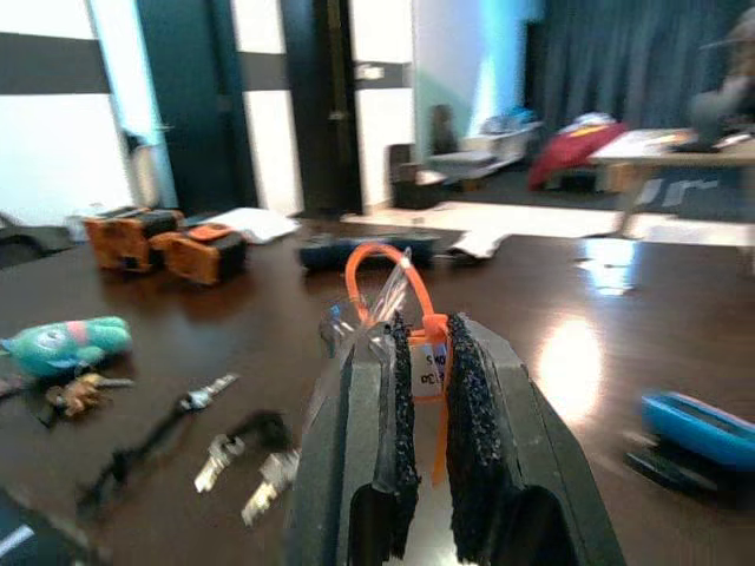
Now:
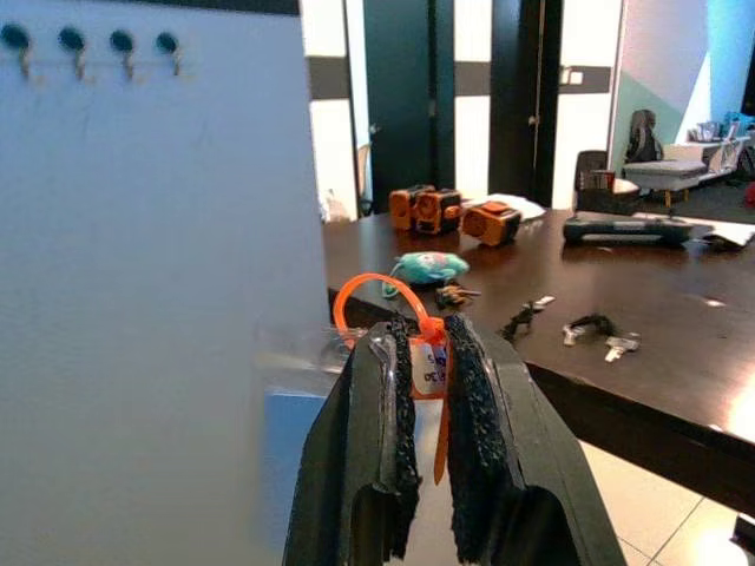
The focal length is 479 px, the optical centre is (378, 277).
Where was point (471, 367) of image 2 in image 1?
on the gripper
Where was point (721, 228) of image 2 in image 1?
[486, 226]
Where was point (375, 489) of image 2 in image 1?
on the gripper
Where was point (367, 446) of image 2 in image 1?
on the gripper
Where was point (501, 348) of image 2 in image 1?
on the gripper
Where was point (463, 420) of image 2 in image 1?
on the gripper
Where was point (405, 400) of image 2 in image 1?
on the gripper
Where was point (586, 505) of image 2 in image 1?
on the gripper
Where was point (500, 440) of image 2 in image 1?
on the gripper
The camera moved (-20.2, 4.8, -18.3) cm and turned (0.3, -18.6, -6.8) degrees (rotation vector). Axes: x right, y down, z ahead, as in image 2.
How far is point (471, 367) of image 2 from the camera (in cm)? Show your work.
In image 1: it moves with the camera, so can't triangulate
Depth by eye ≈ 8.7 cm
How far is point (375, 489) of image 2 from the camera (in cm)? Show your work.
In image 1: it moves with the camera, so can't triangulate
Depth by eye ≈ 6.8 cm
